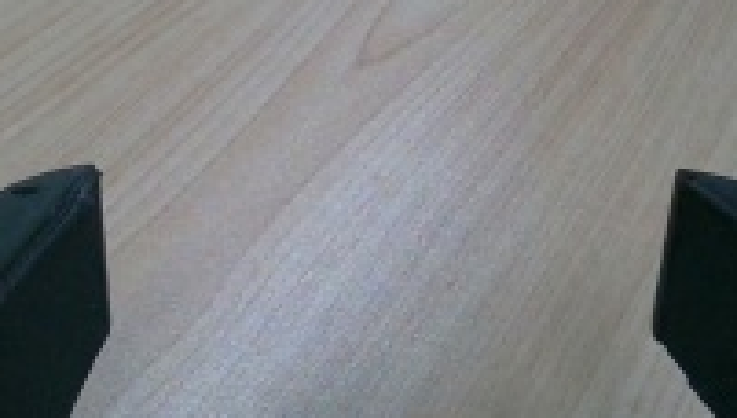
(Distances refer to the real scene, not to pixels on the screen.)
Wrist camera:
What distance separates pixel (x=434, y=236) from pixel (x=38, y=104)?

Looks like 93 mm.

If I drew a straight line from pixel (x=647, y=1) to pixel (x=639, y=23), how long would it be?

roughly 9 mm

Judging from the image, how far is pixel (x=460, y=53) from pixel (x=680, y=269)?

It comes to 95 mm.

